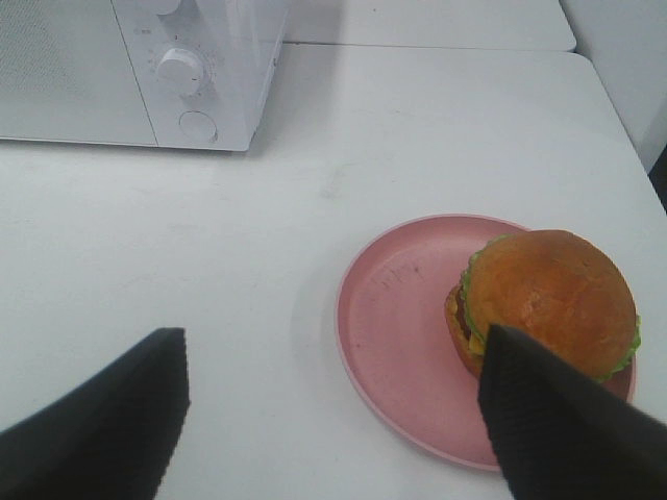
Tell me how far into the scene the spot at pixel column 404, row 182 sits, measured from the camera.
51.9cm.
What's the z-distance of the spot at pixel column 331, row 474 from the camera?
33.4cm.
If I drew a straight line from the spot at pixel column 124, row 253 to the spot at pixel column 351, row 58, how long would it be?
38.7cm.
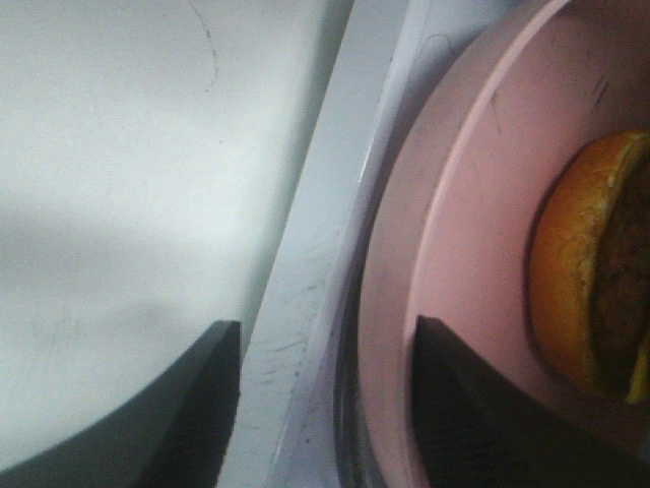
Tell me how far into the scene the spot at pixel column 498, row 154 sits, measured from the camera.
17.6cm.
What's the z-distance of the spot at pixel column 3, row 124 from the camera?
13.2cm.
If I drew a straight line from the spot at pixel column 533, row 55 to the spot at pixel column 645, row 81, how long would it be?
5.8cm.
